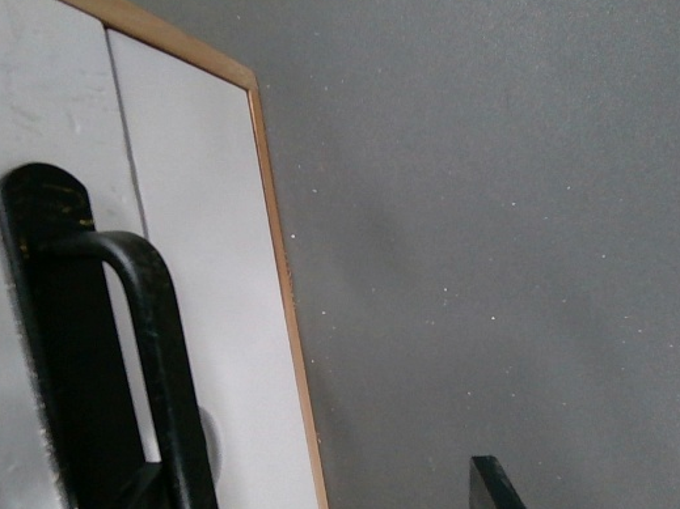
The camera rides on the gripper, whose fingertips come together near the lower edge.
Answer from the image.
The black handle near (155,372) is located 0.068 meters from the end effector's fingertips.
